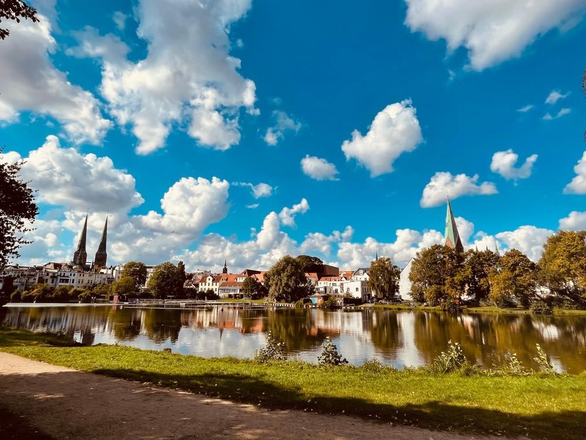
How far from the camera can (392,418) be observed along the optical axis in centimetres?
830

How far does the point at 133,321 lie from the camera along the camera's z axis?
44688mm

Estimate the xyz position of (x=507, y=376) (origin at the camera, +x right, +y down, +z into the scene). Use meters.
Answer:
(9.17, 6.69, 13.72)

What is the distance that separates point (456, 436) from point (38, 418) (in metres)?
9.63

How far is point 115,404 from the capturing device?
871 cm

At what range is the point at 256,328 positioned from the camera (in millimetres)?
40344

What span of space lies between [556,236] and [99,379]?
83.2 metres

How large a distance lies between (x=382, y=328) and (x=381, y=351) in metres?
17.0

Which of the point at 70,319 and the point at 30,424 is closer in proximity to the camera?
the point at 30,424

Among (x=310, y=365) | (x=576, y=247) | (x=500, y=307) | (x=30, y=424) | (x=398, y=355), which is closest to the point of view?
(x=30, y=424)

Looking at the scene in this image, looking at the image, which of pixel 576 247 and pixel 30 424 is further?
pixel 576 247

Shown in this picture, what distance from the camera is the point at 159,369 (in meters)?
13.8

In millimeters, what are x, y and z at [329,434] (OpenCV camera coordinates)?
(815, 4763, 7145)

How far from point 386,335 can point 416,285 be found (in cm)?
4956

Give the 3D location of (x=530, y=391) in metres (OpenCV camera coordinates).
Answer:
(8.32, 5.98, 11.24)

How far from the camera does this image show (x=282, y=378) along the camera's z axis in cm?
1272

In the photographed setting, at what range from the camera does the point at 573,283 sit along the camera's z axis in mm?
59031

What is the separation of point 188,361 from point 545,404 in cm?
1478

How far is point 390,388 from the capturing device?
1154 centimetres

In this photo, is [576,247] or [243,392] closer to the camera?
[243,392]

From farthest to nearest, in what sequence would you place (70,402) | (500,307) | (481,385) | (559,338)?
(500,307) > (559,338) > (481,385) > (70,402)

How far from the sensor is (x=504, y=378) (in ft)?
44.0

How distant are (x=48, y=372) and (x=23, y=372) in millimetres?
890
